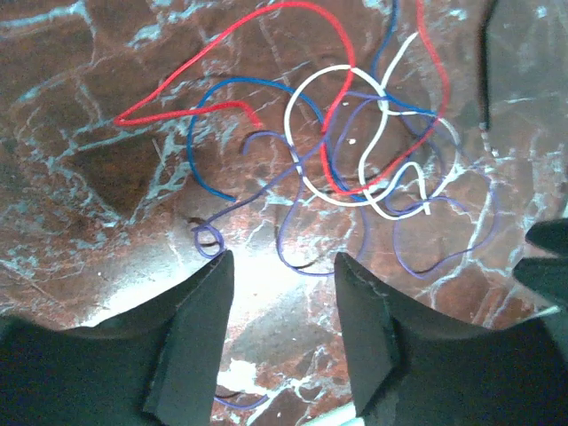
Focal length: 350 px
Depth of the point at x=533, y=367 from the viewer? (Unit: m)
0.035m
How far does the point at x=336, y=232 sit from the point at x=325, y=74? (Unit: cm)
10.2cm
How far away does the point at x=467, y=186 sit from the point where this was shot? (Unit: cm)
29.8cm
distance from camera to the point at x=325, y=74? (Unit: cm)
21.3cm
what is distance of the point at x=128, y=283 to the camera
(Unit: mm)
179mm
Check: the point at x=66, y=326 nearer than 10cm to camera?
no
